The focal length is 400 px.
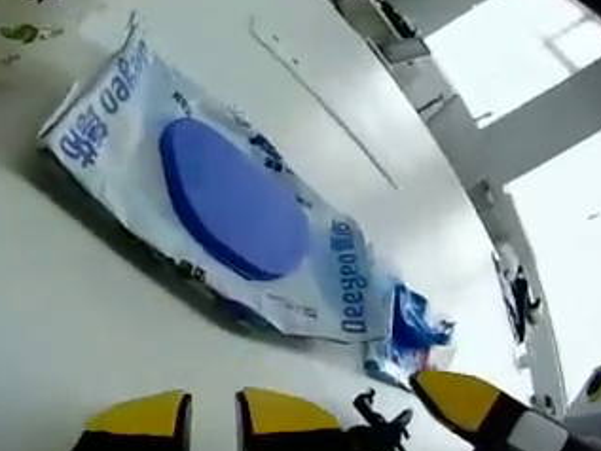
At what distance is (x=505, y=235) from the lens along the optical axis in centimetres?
237.8

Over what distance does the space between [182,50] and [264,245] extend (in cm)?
14.5

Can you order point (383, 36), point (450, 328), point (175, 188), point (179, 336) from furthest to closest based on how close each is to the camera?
point (383, 36) > point (450, 328) > point (175, 188) > point (179, 336)

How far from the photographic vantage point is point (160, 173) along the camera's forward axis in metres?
0.17

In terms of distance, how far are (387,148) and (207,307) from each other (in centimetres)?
46.3

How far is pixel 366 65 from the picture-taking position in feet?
2.55

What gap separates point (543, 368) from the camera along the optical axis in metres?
1.90

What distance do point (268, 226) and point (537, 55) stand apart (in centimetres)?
392.7

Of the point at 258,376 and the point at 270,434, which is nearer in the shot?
the point at 270,434

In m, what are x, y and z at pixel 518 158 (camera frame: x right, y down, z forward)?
(1.686, -0.482, 2.694)

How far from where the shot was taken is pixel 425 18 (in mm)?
4228

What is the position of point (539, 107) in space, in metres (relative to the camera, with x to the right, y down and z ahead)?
(1.990, -0.908, 2.729)

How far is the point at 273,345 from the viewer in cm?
19.9

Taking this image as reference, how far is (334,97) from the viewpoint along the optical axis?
471 millimetres

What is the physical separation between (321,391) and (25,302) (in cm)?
16.6

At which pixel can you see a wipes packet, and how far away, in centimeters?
(222, 192), 19.7 centimeters

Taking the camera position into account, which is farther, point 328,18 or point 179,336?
point 328,18

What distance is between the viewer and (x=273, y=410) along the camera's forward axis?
0.287ft

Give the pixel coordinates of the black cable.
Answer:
(383,436)
